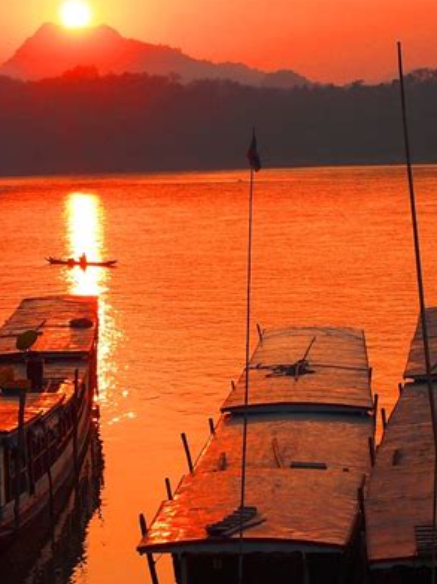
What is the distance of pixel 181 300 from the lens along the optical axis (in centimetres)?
7851

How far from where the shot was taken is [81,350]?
38749 millimetres

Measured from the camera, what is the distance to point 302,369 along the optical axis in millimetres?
32996

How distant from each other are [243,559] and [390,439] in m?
6.79

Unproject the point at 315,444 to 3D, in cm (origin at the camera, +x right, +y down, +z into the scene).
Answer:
(185, 291, 2593)

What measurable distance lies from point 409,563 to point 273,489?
4.60 m

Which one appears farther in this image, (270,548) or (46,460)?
(46,460)

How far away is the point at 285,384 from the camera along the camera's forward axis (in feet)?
102

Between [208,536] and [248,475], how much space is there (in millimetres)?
3721

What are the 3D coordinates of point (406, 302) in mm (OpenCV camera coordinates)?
(10447, 578, 75276)

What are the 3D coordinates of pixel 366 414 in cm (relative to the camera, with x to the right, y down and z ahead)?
(318, 264, 2921)

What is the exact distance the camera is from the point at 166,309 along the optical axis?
2943 inches

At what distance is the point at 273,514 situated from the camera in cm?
2056

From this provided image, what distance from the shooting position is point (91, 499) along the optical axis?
35112 mm

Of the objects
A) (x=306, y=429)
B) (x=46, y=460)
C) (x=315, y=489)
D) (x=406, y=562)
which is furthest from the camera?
(x=46, y=460)

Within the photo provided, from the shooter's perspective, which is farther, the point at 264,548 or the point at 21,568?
the point at 21,568

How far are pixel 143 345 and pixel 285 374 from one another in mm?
28581

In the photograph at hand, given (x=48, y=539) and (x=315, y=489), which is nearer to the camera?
(x=315, y=489)

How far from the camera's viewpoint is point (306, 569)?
19570mm

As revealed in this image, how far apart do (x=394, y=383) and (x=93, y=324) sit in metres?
11.6

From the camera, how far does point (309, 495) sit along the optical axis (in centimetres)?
2186

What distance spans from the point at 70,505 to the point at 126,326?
34.3 meters

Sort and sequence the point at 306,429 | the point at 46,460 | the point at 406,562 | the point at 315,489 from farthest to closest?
the point at 46,460, the point at 306,429, the point at 315,489, the point at 406,562
